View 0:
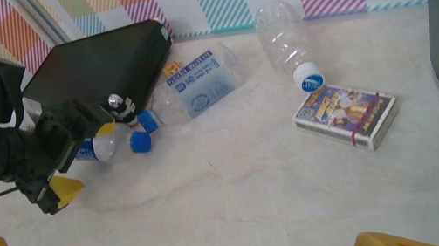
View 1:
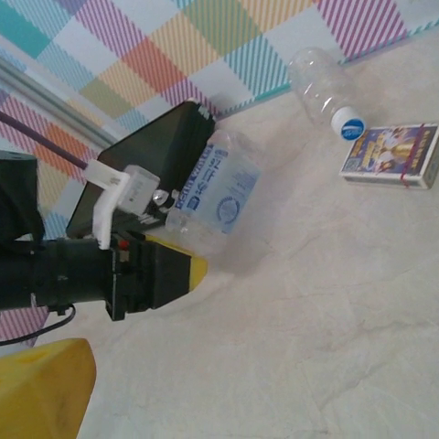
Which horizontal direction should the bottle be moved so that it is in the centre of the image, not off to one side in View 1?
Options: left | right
left

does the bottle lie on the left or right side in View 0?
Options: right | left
right

